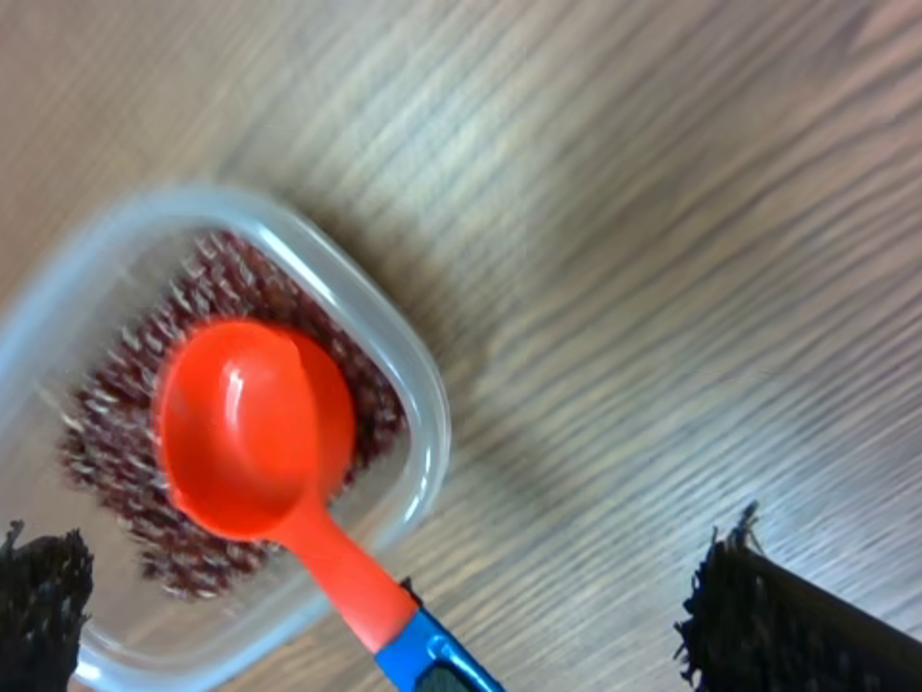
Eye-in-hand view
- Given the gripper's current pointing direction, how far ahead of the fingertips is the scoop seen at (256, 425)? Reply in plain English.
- To be level with the scoop seen at (256, 425), the gripper must still advance 9.7 cm.
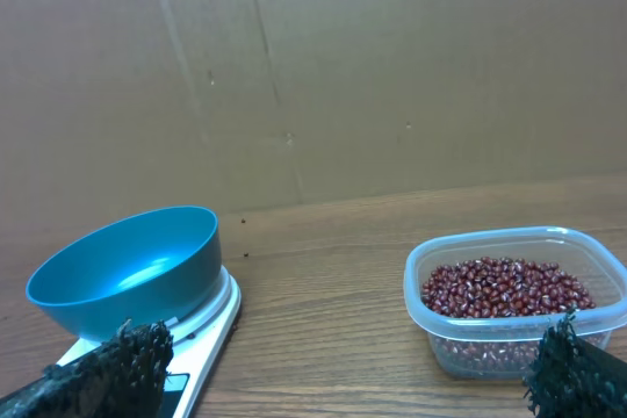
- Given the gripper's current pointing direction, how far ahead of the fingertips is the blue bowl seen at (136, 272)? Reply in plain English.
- To be level with the blue bowl seen at (136, 272), the gripper must still advance 28.2 cm.
